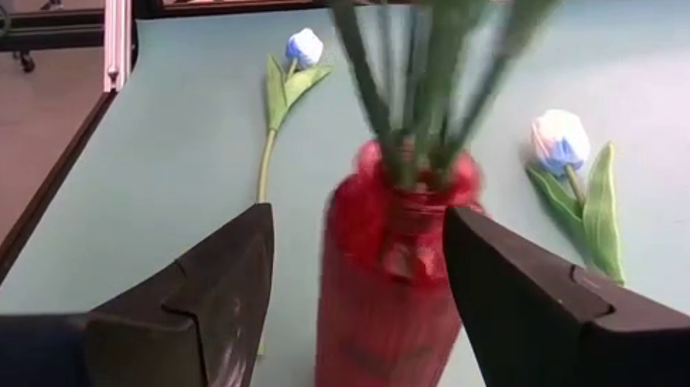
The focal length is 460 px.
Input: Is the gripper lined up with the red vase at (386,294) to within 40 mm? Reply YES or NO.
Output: YES
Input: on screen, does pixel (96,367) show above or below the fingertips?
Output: below
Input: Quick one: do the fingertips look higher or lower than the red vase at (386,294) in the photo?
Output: higher
